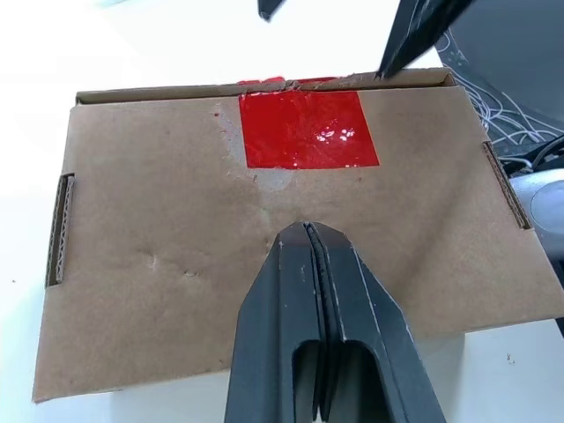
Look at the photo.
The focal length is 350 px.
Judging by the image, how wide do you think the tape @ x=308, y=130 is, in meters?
about 0.042 m
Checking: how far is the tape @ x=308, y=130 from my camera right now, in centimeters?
about 11.5 cm
